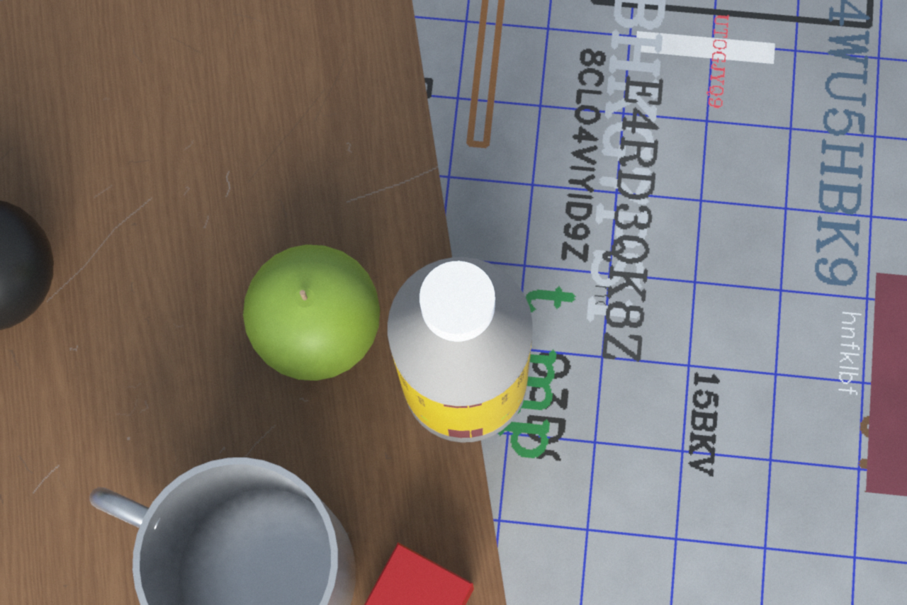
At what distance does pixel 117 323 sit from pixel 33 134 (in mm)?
114

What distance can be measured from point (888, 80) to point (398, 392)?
305 millimetres

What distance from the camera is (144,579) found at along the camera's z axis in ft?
2.334

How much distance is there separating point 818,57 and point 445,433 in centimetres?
28.3

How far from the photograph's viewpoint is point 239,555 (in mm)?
795

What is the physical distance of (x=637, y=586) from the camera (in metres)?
0.791

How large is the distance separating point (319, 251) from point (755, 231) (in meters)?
0.227

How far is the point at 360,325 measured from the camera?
0.774 metres

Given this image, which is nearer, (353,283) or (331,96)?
(353,283)

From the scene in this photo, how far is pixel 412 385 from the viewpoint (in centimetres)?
70.3

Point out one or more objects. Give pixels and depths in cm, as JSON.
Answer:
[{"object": "bottle", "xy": [461, 347], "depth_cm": 66.2}]

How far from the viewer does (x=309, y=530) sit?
79.7 cm

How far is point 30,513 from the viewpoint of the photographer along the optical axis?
806 millimetres

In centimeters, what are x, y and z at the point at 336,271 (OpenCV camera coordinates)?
(-5.6, -1.5, 77.3)

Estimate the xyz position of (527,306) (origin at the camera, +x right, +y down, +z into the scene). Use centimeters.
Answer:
(3.2, 0.2, 69.5)

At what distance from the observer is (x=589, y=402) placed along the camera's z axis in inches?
31.99

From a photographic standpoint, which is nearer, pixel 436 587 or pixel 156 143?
pixel 436 587

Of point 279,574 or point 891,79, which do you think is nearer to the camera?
point 279,574
